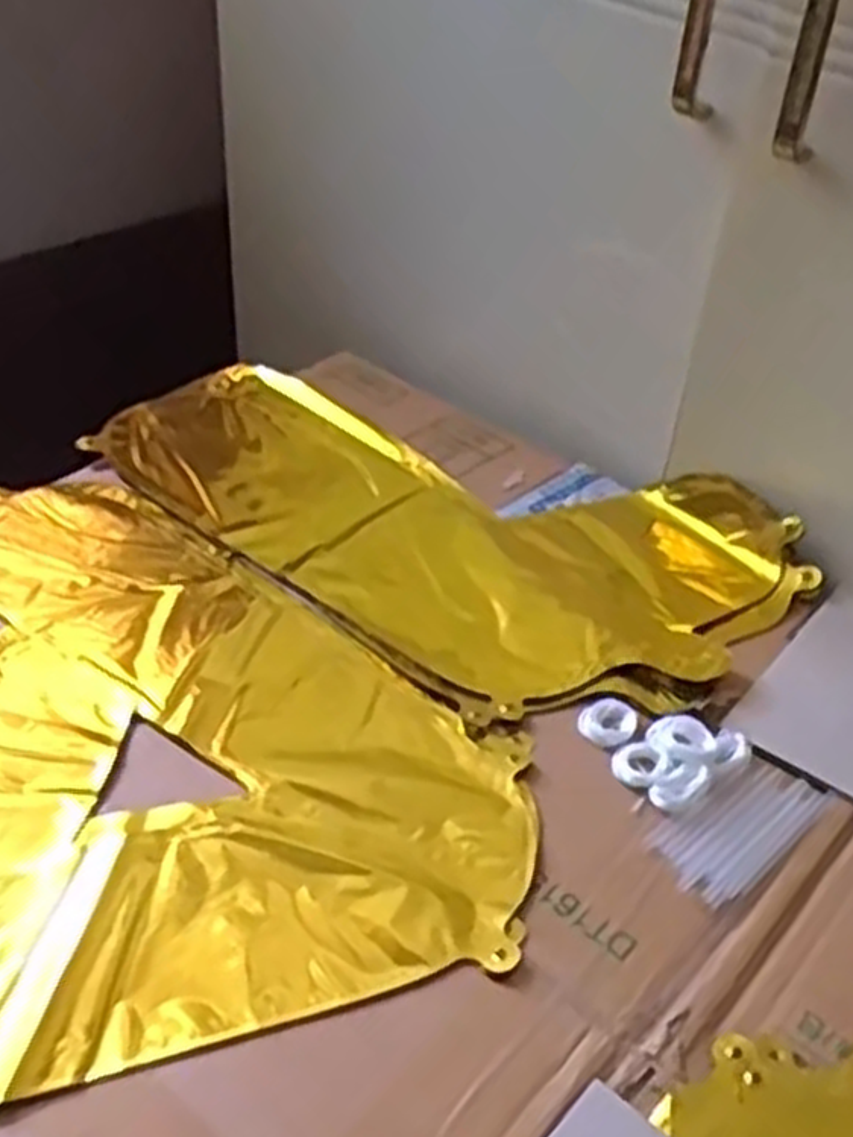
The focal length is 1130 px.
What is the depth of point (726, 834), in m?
0.515
